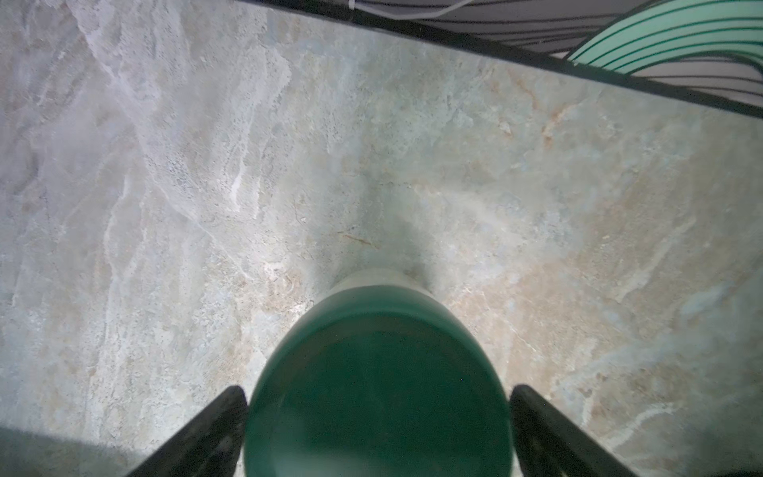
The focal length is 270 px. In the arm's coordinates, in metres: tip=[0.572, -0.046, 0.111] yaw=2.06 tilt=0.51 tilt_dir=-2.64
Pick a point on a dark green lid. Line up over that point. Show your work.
Dark green lid: pixel (377, 396)
Where the gripper would land: (376, 394)
Gap right in the image ≈ 0.000 m
Gap up in the image ≈ 0.008 m
Image right, in the arm's axes = (cos(yaw), sin(yaw)) = (cos(2.06), sin(2.06)) = (-0.470, 0.883)
Image up, in the arm's axes = (-sin(yaw), cos(yaw)) = (-0.883, -0.470)
Move = gap right × image right + gap up × image up = 0.000 × (-0.470, 0.883) + 0.008 × (-0.883, -0.470) = (-0.007, -0.004) m
New position = tip + move = (0.572, -0.046) + (-0.007, -0.004) = (0.565, -0.050) m
Length of the move = √((-0.007)² + (-0.004)²) = 0.008 m
Already lined up (within 0.02 m)? 0.008 < 0.02, so yes
